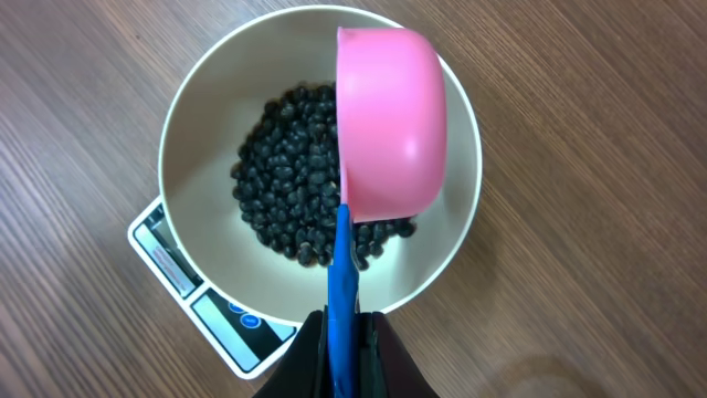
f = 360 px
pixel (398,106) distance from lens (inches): 4.8
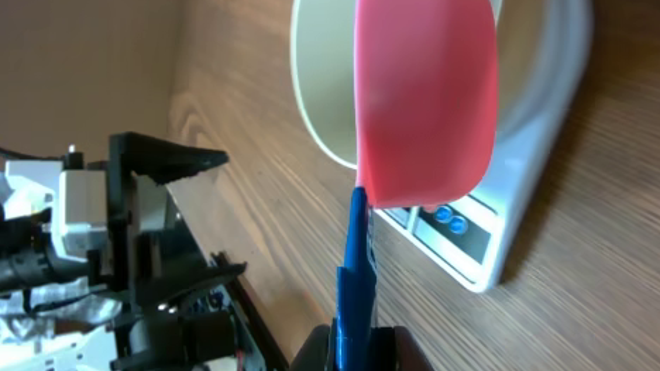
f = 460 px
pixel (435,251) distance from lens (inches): 12.6
